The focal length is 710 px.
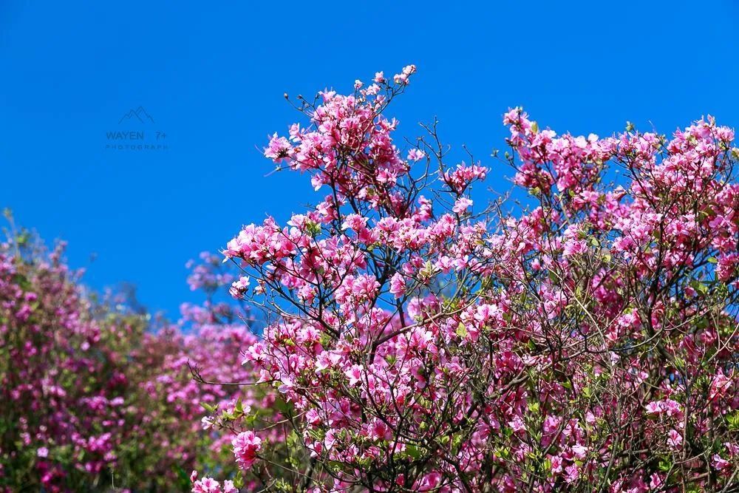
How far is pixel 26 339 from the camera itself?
12562 millimetres

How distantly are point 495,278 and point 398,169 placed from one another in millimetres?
1161

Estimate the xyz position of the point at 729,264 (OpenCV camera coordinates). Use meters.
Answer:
(2.61, 0.13, 5.16)

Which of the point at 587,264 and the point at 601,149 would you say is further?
the point at 601,149

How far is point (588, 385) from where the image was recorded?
421 cm

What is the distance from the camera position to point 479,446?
453 cm

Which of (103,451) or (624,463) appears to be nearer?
(624,463)

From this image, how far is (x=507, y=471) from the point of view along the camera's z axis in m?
4.30

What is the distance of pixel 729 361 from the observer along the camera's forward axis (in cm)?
479

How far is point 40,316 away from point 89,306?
281 centimetres

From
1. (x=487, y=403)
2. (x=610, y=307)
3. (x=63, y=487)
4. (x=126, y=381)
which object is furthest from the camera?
(x=126, y=381)

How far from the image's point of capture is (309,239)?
4477 mm

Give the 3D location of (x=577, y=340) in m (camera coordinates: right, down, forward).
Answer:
(1.33, 0.60, 4.56)

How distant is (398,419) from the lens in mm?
4168

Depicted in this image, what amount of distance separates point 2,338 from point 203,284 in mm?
4801

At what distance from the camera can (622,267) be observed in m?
5.20

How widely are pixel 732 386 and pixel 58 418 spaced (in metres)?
11.1

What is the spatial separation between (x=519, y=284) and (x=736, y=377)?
1.51 meters

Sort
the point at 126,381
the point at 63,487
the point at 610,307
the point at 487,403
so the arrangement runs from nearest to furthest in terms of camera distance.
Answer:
the point at 487,403 → the point at 610,307 → the point at 63,487 → the point at 126,381

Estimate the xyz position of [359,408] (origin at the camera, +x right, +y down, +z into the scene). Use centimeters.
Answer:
(-6, 102, 448)

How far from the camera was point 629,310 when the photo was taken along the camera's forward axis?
498 cm

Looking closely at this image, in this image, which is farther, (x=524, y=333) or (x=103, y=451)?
(x=103, y=451)

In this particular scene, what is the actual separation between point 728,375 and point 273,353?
308cm
